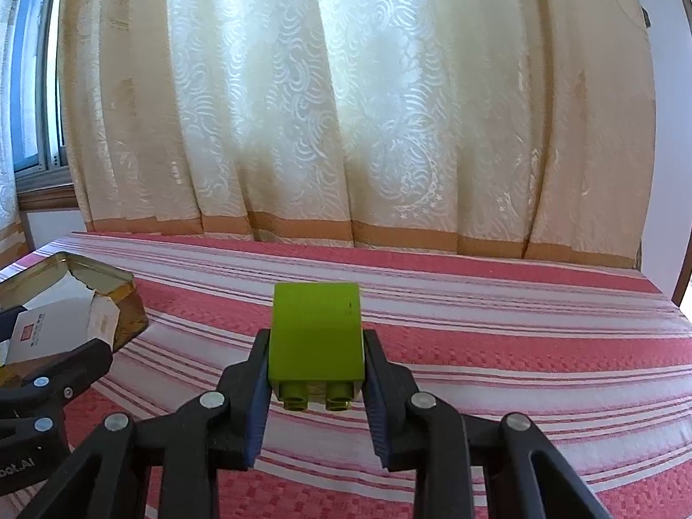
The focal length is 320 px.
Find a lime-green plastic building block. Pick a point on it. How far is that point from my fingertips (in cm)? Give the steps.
Where the fingertips would meet: pixel (317, 344), depth ≈ 12.9 cm
Lime-green plastic building block: pixel (315, 330), depth ≈ 10.6 cm
Ahead = object depth − fingertip depth = 10.6 − 12.9 = -2.3 cm
Right of the fingertips ≈ -0.1 cm
Down from the fingertips ≈ -1.1 cm
Total distance = √(ahead² + right² + down²) = √((-2.3)² + (-0.1)² + (-1.1)²) = 2.6 cm
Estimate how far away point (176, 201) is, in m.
0.500
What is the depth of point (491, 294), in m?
0.327
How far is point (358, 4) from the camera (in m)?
0.322
